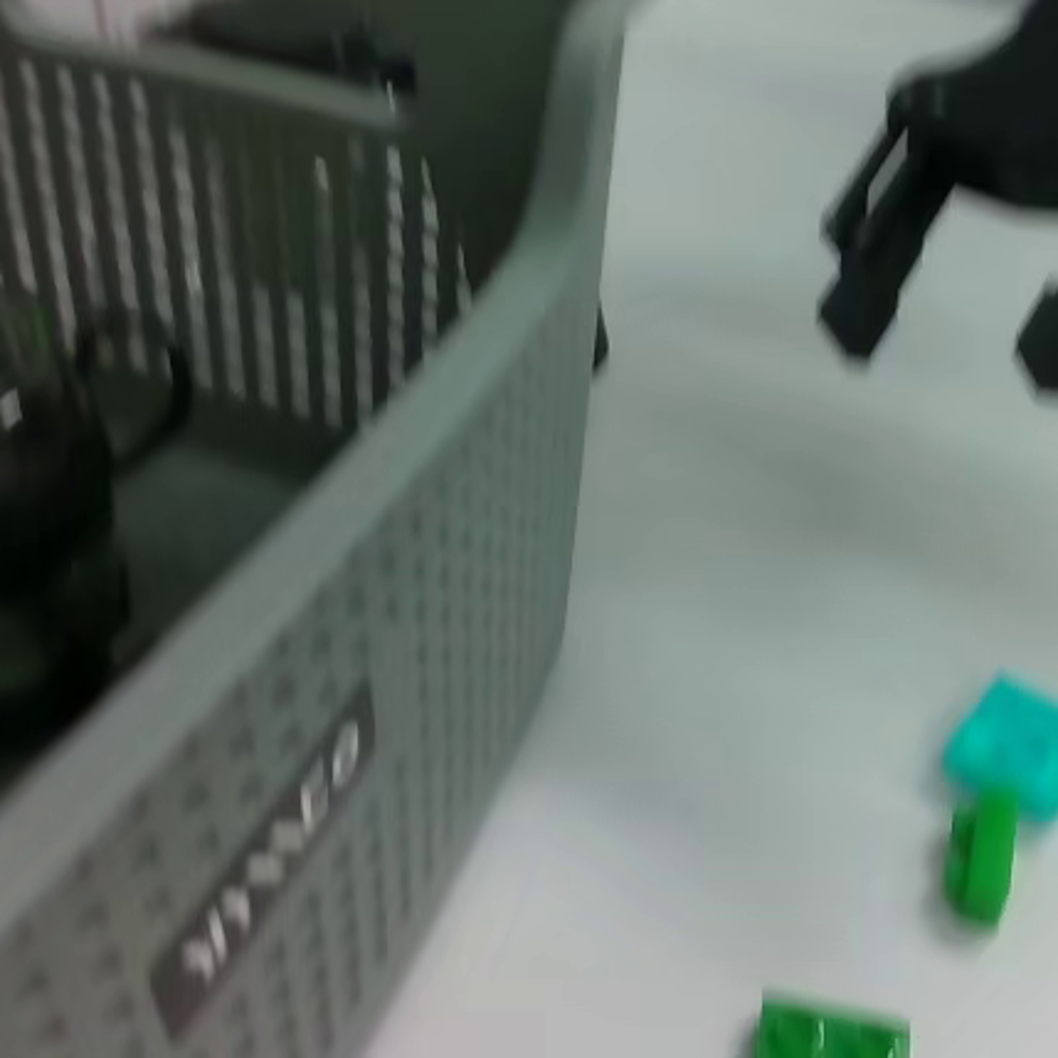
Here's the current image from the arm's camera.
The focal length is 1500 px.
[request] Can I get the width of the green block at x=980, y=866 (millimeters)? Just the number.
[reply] 15
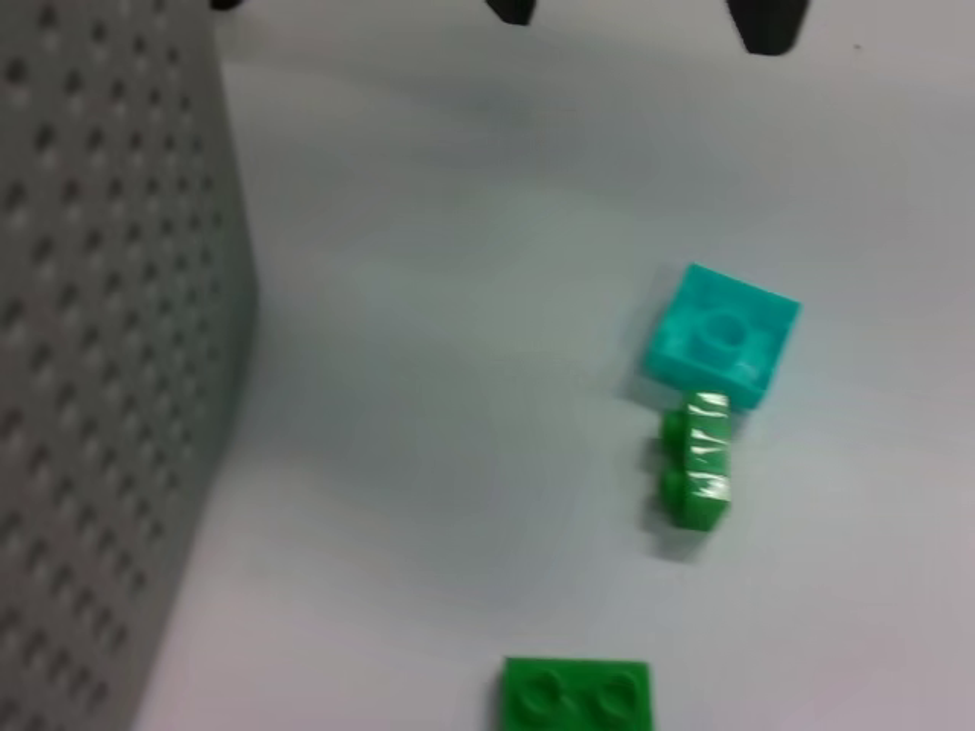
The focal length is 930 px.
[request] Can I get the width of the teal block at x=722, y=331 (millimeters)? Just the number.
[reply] 31
